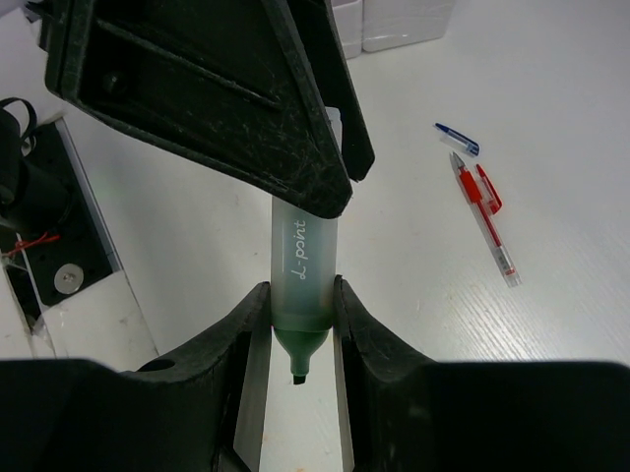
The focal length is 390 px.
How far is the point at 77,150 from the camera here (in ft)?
1.38

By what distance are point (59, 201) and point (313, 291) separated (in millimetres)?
352

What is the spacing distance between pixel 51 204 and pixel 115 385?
402 millimetres

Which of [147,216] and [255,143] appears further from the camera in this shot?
[147,216]

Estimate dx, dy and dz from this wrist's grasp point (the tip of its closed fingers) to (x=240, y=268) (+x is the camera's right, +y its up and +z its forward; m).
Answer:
(-0.066, -0.009, 0.214)

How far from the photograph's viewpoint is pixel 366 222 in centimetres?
36.3

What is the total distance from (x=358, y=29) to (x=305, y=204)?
1.073 ft

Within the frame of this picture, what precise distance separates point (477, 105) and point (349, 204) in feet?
0.54

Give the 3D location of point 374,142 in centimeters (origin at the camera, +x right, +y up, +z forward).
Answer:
(5.7, 9.6, 38.4)

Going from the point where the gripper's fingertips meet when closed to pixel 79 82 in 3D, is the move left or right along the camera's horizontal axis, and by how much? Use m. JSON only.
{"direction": "left", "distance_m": 0.057}

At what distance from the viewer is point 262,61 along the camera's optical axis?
0.343ft

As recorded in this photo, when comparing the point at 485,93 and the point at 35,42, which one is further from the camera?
the point at 35,42

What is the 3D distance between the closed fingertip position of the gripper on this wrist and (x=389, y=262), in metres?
0.21

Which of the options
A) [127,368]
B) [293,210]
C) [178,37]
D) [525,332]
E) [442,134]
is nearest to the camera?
[178,37]

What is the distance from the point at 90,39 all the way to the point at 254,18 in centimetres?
4.2

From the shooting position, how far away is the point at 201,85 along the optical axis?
10.9 cm

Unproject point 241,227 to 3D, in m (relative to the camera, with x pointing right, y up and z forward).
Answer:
(-0.072, 0.011, 0.375)

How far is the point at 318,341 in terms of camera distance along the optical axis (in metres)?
0.14

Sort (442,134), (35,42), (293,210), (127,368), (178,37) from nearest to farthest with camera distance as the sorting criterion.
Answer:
(178,37) → (293,210) → (127,368) → (442,134) → (35,42)

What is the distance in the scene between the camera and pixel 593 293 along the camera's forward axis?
323 mm

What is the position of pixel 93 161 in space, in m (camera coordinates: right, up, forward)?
(-0.241, 0.083, 0.414)

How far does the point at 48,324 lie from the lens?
1.204 ft

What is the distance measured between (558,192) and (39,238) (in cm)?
49.8

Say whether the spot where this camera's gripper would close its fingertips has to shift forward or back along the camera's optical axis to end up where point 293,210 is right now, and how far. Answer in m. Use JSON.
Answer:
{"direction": "back", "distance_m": 0.020}

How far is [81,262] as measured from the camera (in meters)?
0.38

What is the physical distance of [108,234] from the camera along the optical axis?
388 millimetres

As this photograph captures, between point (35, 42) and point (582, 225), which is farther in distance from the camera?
point (35, 42)
